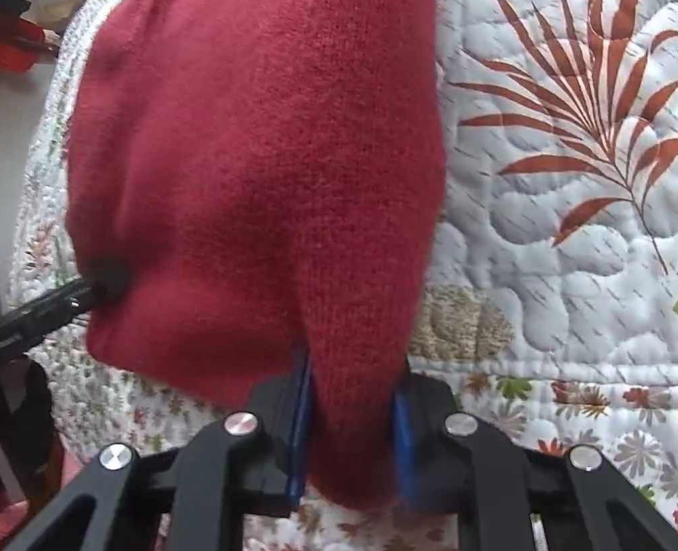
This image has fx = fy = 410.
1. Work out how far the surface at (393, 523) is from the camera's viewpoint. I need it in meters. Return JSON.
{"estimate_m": 0.136}
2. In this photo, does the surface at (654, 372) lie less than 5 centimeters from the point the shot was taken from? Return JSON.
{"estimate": false}
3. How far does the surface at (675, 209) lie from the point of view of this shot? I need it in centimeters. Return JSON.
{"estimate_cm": 8.6}
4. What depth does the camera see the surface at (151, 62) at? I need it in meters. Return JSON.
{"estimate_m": 0.173}
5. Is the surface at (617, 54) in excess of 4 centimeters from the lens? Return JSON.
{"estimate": true}
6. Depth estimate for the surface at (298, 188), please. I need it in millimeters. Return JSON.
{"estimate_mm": 102}
